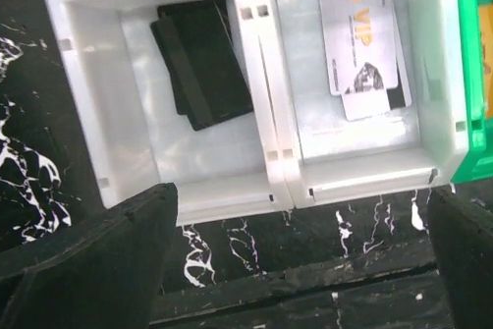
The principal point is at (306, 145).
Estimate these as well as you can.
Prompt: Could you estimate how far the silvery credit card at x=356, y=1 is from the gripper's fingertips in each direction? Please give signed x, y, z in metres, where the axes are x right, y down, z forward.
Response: (0.040, -0.128, 0.174)

